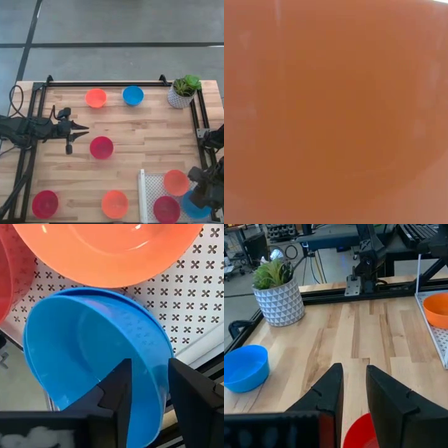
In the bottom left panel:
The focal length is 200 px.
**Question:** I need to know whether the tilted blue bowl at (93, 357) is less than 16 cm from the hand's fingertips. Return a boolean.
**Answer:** True

